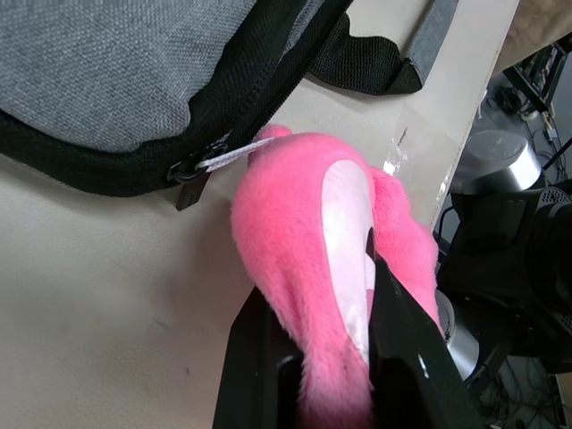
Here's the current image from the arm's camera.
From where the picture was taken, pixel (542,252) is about 11.5 in away.
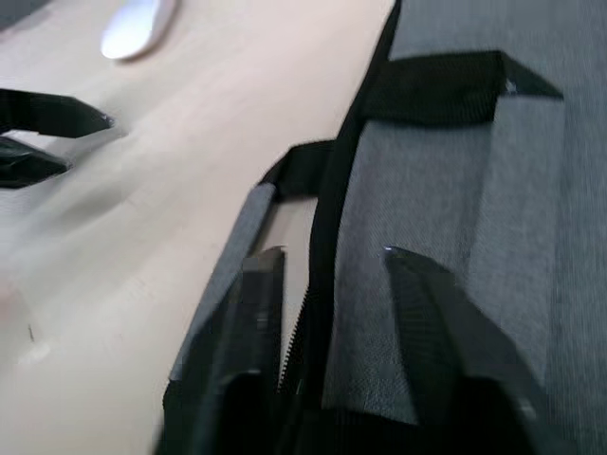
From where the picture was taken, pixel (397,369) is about 3.7 in away.
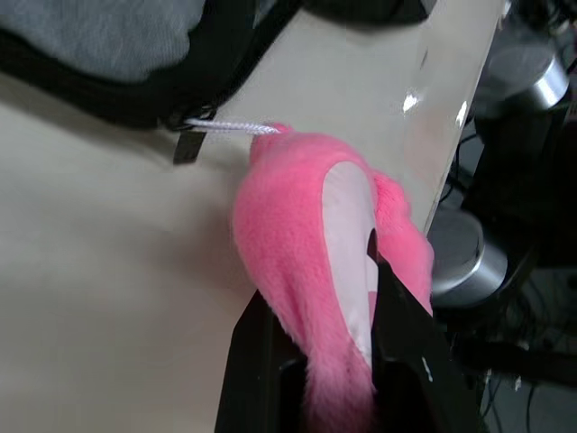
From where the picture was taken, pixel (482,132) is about 16.6 in away.
